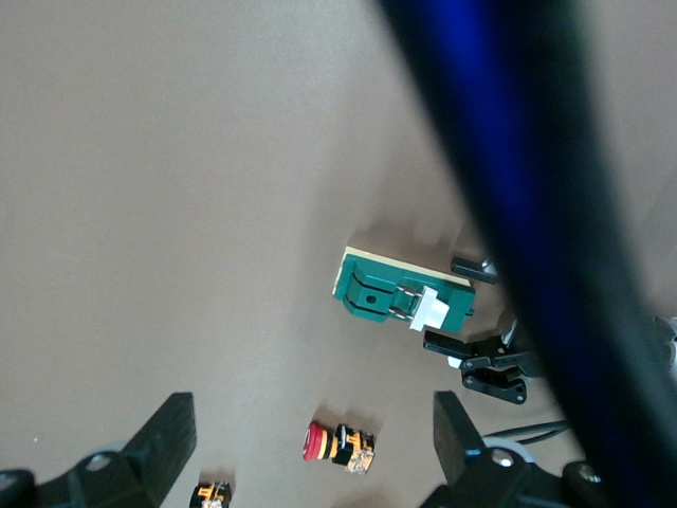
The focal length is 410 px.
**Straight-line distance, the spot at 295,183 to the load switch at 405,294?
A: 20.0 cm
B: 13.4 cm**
B

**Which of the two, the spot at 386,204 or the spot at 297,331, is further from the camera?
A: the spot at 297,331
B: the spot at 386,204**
A

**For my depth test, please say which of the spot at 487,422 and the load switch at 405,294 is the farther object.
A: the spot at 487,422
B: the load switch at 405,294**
A

